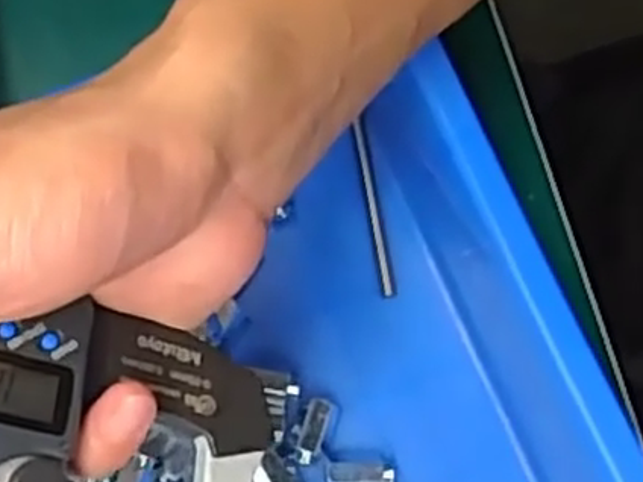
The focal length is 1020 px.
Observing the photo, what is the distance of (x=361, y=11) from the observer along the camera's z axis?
9.91 inches

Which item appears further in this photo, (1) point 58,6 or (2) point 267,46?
(1) point 58,6

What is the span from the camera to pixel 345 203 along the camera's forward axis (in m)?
0.356

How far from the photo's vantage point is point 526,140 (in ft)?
1.218

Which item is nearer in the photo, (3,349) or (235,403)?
(3,349)

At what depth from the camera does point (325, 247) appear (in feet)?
1.158

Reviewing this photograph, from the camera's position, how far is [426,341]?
354 mm

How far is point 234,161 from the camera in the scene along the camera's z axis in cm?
22.1

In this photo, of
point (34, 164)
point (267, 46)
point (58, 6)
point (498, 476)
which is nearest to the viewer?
point (34, 164)

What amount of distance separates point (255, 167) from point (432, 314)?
0.146 metres

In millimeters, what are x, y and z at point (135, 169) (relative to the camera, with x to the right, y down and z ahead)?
(-37, -14, 200)

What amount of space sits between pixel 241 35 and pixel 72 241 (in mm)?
63

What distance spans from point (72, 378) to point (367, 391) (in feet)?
0.486

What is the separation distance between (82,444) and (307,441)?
122 millimetres

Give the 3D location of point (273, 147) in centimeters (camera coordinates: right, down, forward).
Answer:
(-1.1, -2.1, 23.0)

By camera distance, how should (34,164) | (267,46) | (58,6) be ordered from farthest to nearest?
(58,6)
(267,46)
(34,164)

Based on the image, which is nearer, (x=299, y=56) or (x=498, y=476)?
(x=299, y=56)

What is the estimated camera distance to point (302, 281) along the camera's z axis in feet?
1.146

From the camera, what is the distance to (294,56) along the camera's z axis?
232 millimetres

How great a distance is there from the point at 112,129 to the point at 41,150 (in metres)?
0.015

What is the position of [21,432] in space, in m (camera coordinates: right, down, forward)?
(-0.061, 0.039, 0.205)

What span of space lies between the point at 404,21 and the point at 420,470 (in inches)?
5.92

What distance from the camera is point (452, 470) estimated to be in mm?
342
